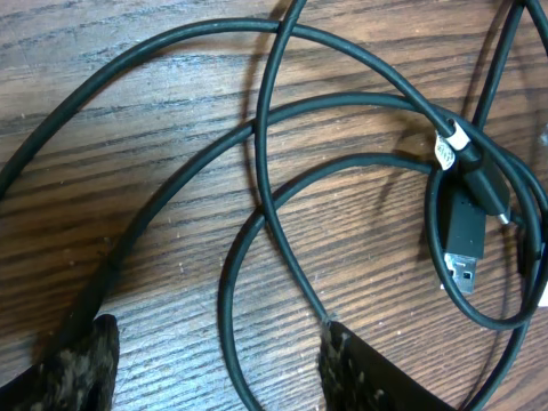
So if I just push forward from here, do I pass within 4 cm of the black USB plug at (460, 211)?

no

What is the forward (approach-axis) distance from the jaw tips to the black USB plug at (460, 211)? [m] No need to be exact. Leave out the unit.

0.05

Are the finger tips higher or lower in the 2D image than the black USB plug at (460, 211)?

lower

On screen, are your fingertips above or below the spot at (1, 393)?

above

